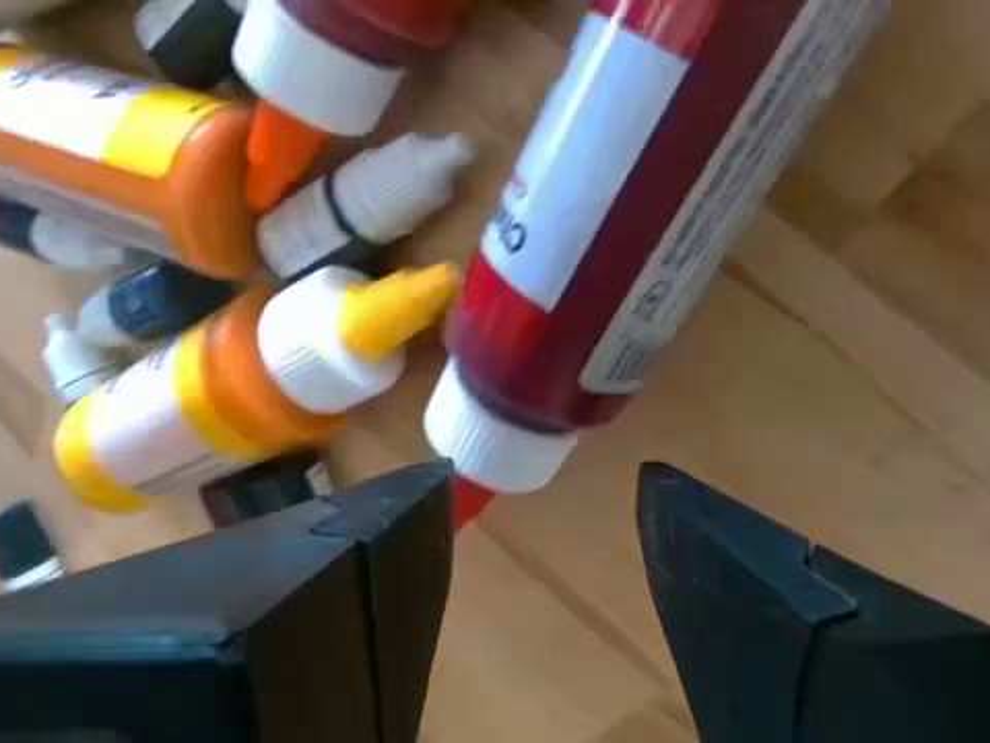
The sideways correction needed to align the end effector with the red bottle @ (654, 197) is 0.011 m to the right.
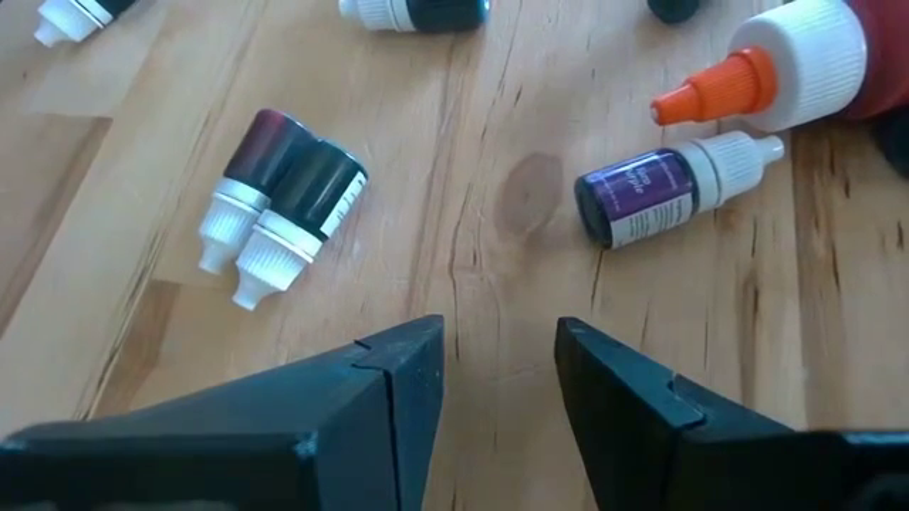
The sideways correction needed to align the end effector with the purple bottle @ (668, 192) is 0.037 m to the right.
